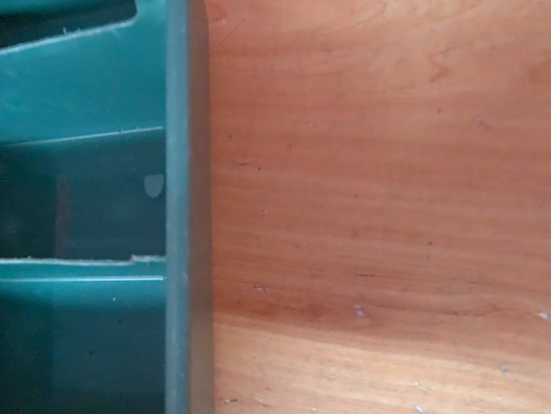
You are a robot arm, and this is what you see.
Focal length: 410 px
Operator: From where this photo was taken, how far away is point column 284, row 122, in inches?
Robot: 7.0 inches
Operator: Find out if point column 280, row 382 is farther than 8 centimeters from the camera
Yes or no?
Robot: Yes
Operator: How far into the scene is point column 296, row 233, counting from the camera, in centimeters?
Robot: 16.9 centimeters
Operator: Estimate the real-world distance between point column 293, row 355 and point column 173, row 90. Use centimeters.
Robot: 10.9 centimeters
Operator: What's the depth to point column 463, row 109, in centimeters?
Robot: 17.8 centimeters
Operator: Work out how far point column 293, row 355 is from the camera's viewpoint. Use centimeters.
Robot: 16.1 centimeters
